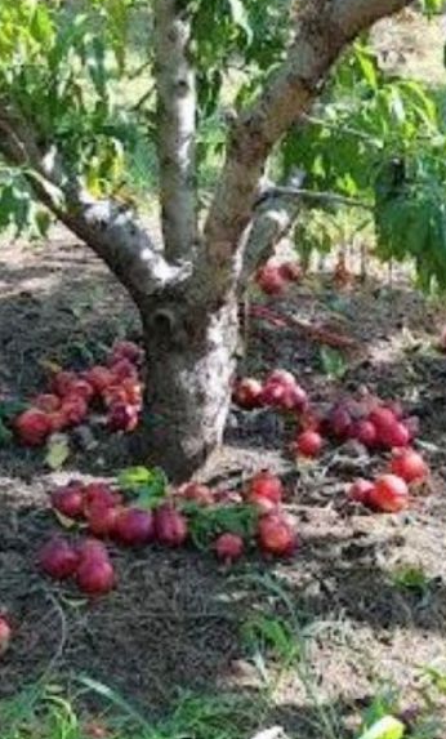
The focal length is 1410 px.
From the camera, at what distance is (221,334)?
3.56m

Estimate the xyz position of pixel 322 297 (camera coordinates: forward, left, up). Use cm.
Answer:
(513, -36, 26)

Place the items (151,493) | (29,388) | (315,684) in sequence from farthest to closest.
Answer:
(29,388) → (151,493) → (315,684)

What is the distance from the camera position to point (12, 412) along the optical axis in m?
3.92

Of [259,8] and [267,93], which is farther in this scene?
[259,8]

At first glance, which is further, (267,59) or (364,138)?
(267,59)

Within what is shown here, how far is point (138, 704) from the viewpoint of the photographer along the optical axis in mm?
2829

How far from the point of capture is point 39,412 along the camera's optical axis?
12.7ft

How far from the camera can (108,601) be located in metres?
3.14

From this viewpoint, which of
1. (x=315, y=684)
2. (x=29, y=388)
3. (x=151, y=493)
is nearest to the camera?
(x=315, y=684)

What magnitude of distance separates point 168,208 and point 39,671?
1385 millimetres

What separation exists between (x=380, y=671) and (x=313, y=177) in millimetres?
1353

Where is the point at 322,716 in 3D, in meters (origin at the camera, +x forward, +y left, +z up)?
(2.55, -0.18, -0.63)

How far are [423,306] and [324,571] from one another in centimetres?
198

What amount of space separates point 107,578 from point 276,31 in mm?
1706

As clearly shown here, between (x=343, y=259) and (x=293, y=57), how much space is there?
2.18 metres

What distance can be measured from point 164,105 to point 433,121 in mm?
689

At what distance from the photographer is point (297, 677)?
116 inches

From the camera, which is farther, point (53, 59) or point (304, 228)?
point (304, 228)

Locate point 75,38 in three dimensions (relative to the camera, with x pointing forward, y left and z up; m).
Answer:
(3.23, 0.34, 0.75)

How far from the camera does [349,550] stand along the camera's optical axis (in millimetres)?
3406

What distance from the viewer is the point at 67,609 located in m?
3.11

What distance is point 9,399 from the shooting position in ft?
13.5
